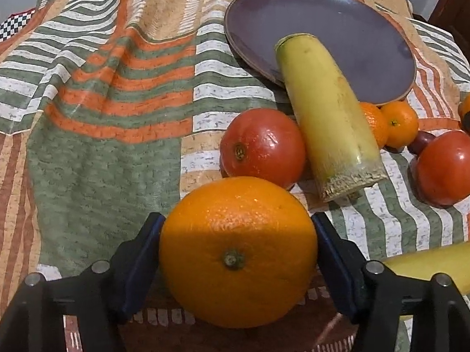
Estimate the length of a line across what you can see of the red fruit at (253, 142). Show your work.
True span ≈ 4.2 cm
Endpoints: (223, 136), (305, 154)
Apparent span = √((305 − 223)² + (154 − 136)²) = 84 px
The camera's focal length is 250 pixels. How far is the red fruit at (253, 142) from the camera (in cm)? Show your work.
Distance from the camera = focal length × true span ÷ apparent span = 250 × 4.2 ÷ 84 = 12.5 cm
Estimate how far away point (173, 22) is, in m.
0.23
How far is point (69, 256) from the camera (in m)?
0.09
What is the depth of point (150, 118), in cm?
16.9
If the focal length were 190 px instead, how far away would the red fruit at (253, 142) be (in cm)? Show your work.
Distance from the camera = focal length × true span ÷ apparent span = 190 × 4.2 ÷ 84 = 9.5 cm
